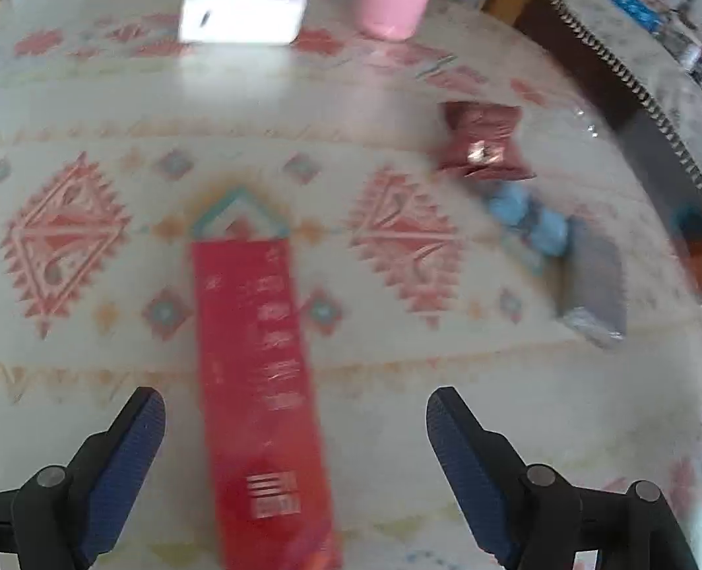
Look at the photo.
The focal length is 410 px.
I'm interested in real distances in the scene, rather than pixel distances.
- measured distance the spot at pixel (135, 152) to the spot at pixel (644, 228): 46 centimetres
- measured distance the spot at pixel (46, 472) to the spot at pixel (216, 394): 8 centimetres
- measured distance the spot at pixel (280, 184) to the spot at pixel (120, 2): 29 centimetres
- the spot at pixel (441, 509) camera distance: 16 centimetres
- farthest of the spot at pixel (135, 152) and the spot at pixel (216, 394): the spot at pixel (135, 152)
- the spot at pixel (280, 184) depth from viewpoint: 22 centimetres
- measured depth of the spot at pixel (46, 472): 6 centimetres
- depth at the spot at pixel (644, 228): 35 centimetres
